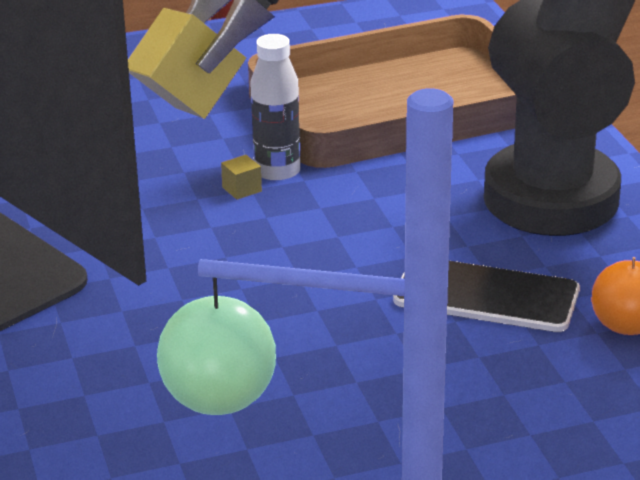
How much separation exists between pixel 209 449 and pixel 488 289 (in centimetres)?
30.3

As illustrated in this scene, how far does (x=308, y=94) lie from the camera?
178.3 cm

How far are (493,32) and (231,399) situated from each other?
0.69 m

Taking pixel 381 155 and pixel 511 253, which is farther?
pixel 381 155

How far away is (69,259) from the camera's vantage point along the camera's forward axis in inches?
59.54

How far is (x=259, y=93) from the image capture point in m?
1.60

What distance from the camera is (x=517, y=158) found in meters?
1.56

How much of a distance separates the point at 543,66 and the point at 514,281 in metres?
0.19

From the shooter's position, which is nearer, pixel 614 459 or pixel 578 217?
pixel 614 459

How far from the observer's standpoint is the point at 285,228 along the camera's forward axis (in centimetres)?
156.9

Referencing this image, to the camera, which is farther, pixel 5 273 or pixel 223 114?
pixel 223 114

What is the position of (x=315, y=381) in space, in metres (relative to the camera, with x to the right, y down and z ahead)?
(-0.004, 0.114, 1.374)

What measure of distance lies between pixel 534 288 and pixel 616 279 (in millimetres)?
93

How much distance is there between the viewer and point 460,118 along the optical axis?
1.69 meters

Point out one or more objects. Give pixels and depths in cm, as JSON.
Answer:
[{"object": "ball", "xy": [216, 355], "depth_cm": 92.9}, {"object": "cube", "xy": [177, 63], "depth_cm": 137.3}]

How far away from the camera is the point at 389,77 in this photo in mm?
1812

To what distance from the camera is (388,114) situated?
1.74 meters

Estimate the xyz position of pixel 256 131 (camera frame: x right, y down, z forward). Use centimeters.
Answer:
(-6.0, -10.3, 162.4)
